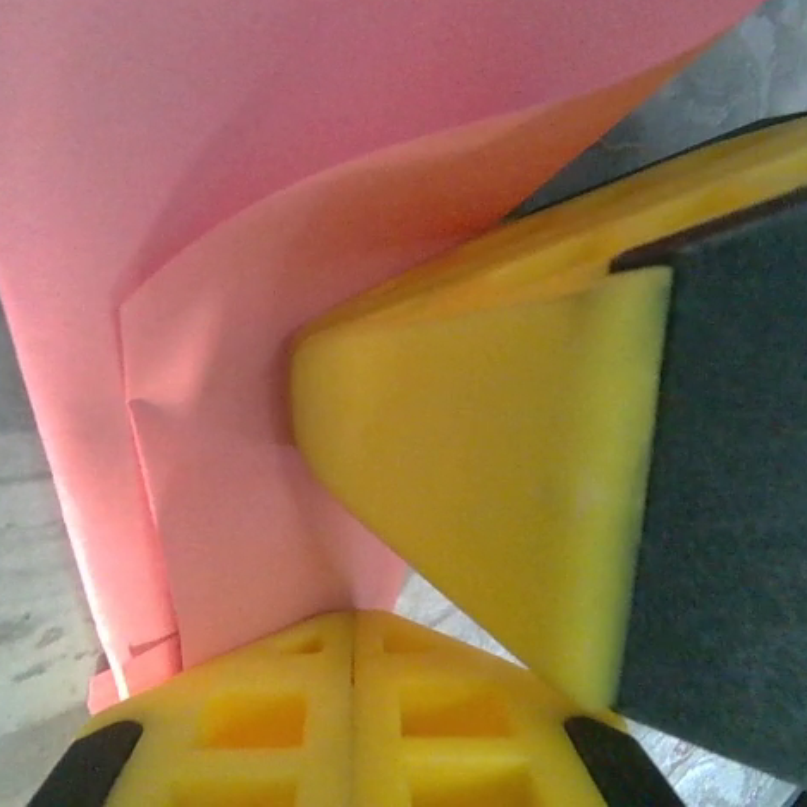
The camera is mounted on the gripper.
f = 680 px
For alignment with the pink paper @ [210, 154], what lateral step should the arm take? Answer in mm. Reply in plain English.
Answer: The off-center distance of the pink paper @ [210, 154] from the gripper centerline is 14 millimeters left.
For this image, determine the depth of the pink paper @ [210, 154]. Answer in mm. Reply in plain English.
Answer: The estimated depth of the pink paper @ [210, 154] from the camera is 66 millimeters.
